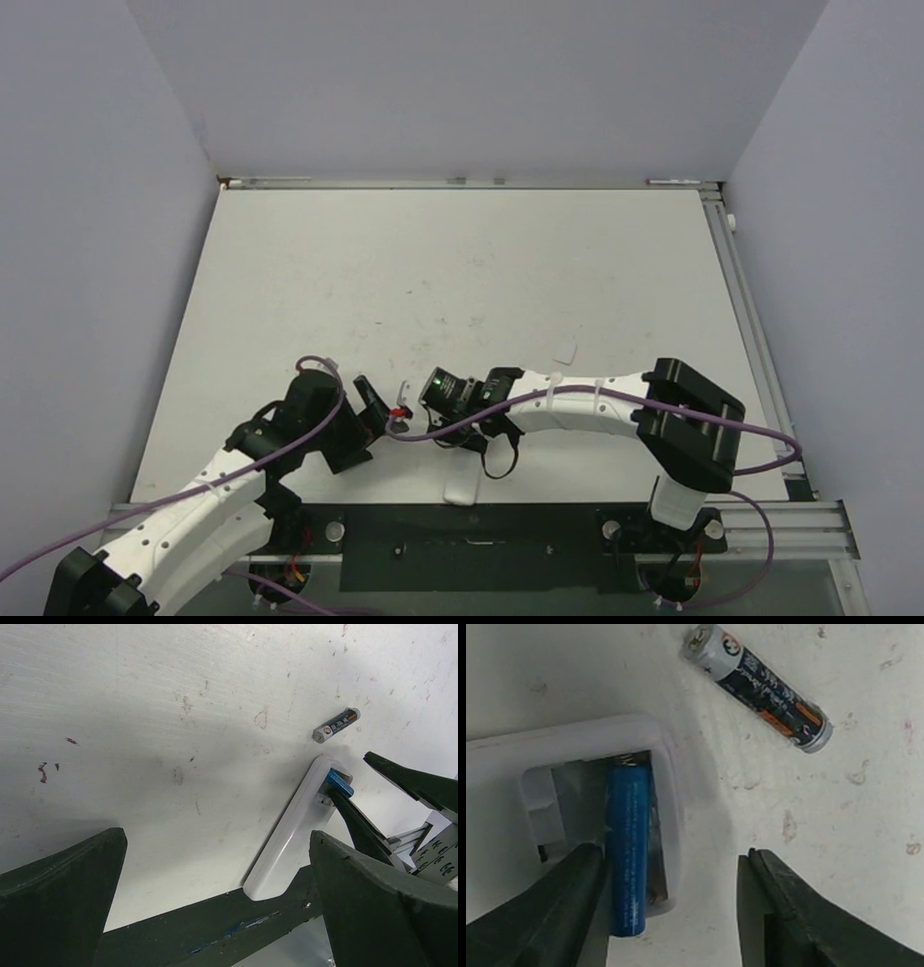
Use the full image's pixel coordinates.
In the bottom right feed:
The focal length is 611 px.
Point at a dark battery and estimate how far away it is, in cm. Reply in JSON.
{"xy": [755, 684], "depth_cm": 13.6}
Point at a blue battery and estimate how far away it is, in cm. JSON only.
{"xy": [626, 843], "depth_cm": 13.5}
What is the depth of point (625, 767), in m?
0.13
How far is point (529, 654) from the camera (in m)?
0.13
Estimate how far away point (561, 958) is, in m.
0.09
